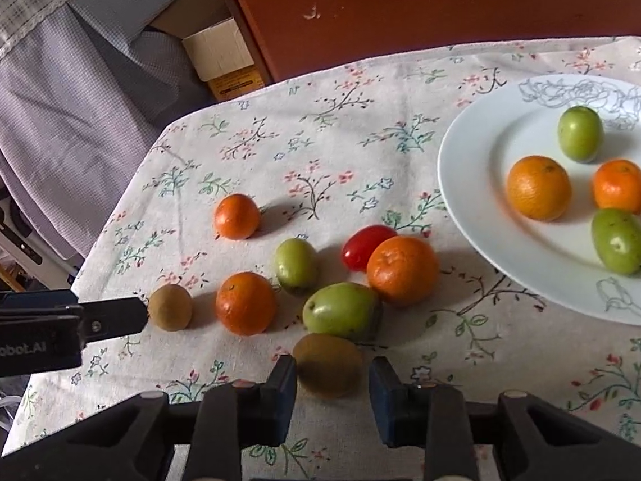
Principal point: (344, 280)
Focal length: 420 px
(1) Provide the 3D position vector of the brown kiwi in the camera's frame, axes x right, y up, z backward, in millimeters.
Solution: (-1, -39, -167)
